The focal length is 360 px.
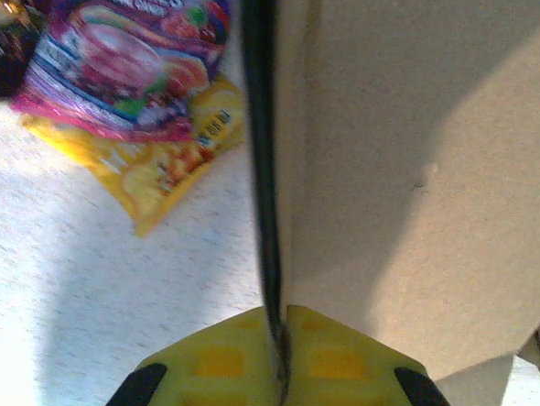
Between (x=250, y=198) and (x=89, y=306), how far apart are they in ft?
0.571

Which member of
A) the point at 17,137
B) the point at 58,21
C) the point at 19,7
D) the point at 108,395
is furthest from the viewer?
the point at 108,395

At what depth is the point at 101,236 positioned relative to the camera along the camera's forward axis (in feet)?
1.000

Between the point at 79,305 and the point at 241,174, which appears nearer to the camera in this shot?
the point at 241,174

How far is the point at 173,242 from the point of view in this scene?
0.299m

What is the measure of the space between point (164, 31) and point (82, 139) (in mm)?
97

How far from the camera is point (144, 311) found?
309 millimetres

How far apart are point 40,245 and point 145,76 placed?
0.187 meters

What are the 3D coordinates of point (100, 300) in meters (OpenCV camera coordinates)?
(-0.148, 0.085, 0.313)

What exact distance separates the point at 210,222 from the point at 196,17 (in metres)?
0.151

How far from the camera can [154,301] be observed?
30.7 cm

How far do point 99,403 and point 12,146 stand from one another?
0.241m

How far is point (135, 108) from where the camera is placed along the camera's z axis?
23.0 cm

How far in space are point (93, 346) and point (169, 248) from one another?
0.118 meters

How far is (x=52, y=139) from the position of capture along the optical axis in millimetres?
264

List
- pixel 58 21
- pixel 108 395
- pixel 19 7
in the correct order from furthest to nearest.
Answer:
pixel 108 395 → pixel 19 7 → pixel 58 21

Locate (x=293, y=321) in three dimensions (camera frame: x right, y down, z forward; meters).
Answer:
(0.005, 0.027, 0.081)

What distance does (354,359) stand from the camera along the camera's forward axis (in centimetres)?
6.8

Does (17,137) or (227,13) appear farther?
(17,137)

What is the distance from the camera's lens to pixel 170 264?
30.1cm

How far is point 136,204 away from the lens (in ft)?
0.871

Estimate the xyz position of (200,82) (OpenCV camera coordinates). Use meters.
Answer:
(-0.047, -0.083, 0.242)

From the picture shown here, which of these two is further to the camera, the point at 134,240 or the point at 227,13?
the point at 134,240
